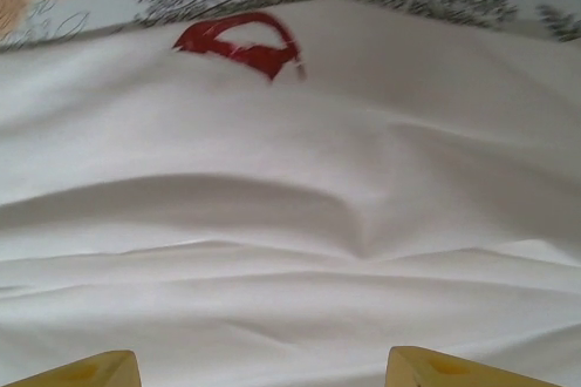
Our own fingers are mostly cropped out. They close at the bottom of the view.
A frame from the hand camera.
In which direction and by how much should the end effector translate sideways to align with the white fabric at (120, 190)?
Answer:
left: 60 mm
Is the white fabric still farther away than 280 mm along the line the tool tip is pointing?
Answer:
no
